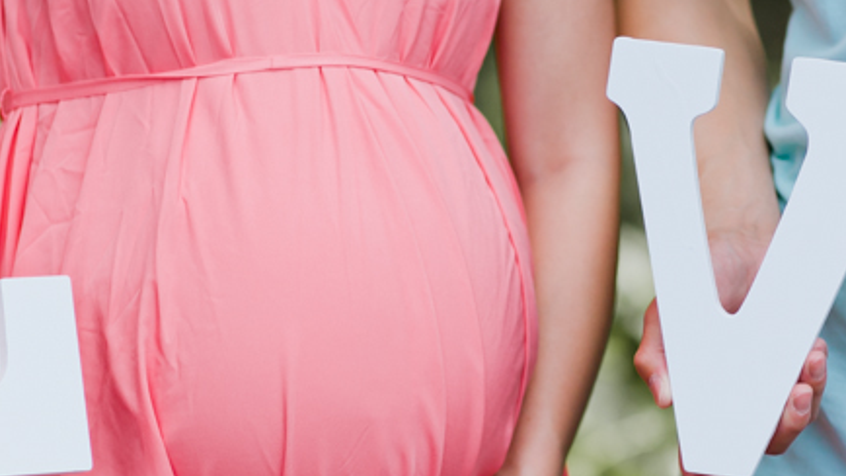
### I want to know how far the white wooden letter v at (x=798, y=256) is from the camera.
roughly 4.1 ft

